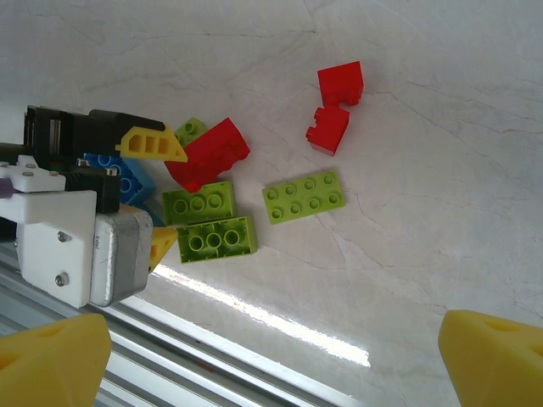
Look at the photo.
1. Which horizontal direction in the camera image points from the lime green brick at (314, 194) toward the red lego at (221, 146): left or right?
Left
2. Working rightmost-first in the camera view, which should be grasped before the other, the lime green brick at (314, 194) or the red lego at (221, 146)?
The lime green brick
